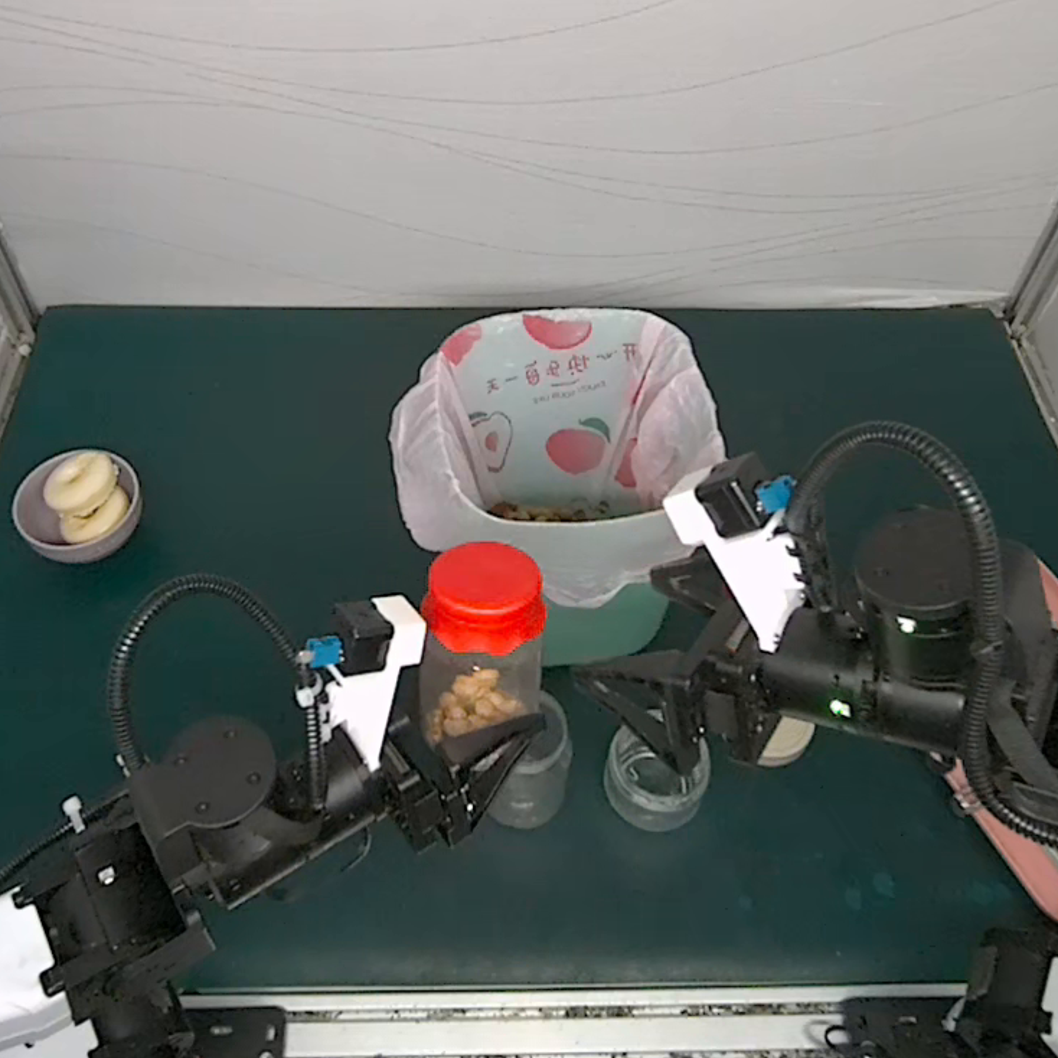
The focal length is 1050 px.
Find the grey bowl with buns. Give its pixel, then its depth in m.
(78, 506), 0.985 m
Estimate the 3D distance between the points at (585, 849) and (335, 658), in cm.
42.1
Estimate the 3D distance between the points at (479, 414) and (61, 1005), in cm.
52.2
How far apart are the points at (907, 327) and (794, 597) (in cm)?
80.2
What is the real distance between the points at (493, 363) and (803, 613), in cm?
39.6
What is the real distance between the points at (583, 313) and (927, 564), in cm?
46.3
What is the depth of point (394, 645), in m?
0.575
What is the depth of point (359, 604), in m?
0.586
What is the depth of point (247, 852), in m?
0.540
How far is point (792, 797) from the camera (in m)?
0.877
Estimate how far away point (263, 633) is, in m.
0.561
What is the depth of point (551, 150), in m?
1.120
